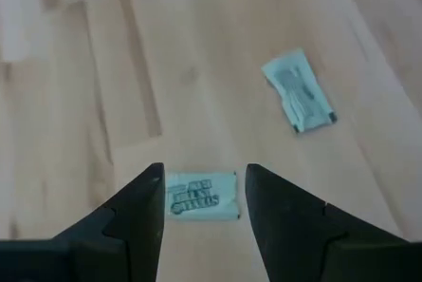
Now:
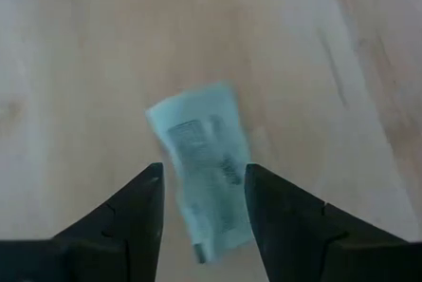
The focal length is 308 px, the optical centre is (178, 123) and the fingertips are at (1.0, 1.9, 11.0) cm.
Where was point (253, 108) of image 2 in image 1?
[317, 63]
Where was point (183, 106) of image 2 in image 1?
[279, 63]
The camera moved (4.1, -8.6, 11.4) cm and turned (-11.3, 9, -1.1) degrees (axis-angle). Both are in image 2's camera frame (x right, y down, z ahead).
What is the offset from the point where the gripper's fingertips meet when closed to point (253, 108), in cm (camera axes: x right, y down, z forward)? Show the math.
In image 1: (317, 63)
Lens distortion: small
Corrected for the turn = (317, 63) rotated by (11.3, -9, 1.1) degrees = (270, 4)
Parallax in y = 4 − 108 = -104 px
Pixels from centre = 4 − 123 = -119 px
Depth = (focal length × move down − pixels from centre × move ahead) ÷ parallax = (308 × (-8.6) − (-119) × 11.4) ÷ (-104) = (-2648.8 − (-1356.6)) ÷ (-104) = -1292.2 ÷ (-104) = 12.4 cm
Right of the camera = (x − centre x) × depth ÷ focal length = (253 − 178) × 12.4 ÷ 308 = 3.0 cm
Down from the camera = (y − centre y) × depth ÷ focal length = (108 − 123) × 12.4 ÷ 308 = -0.6 cm
Offset = (right, down, depth) − fingertips = (3.0, -0.6, 12.4) − (1.0, 1.9, 11.0) = (2.0, -2.5, 1.4) cm
Between the fingers? no
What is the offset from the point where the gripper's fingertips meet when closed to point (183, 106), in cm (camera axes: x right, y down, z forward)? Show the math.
In image 1: (279, 63)
Lens distortion: small
Corrected for the turn = (279, 63) rotated by (11.3, -9, 1.1) degrees = (234, 2)
Parallax in y = 2 − 106 = -104 px
Pixels from centre = 2 − 123 = -121 px
Depth = (focal length × move down − pixels from centre × move ahead) ÷ parallax = (308 × (-8.6) − (-121) × 11.4) ÷ (-104) = (-2648.8 − (-1379.4)) ÷ (-104) = -1269.4 ÷ (-104) = 12.2 cm
Right of the camera = (x − centre x) × depth ÷ focal length = (183 − 178) × 12.2 ÷ 308 = 0.2 cm
Down from the camera = (y − centre y) × depth ÷ focal length = (106 − 123) × 12.2 ÷ 308 = -0.7 cm
Offset = (right, down, depth) − fingertips = (0.2, -0.7, 12.2) − (1.0, 1.9, 11.0) = (-0.8, -2.6, 1.2) cm
Between the fingers? no
